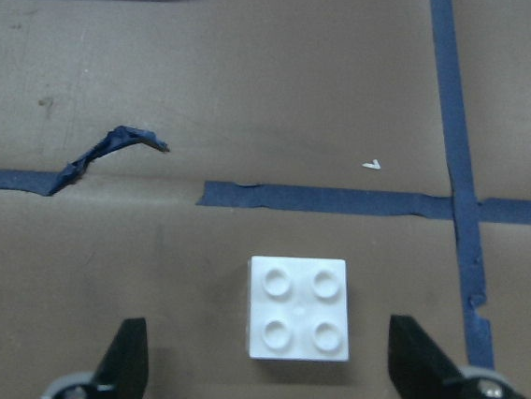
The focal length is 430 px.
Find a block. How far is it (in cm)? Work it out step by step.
Pixel: (297, 295)
Opposite edges: (297, 359), (300, 258)
Size in the image = sqrt((300 - 297)**2 + (359 - 258)**2) = 101 px
Physical size ~ 3.2 cm
Depth = focal length * physical size / size in the image = 430 * 3.2 / 101 = 13.6 cm
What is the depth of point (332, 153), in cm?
17.8
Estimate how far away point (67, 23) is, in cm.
19.2
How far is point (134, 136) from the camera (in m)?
0.18
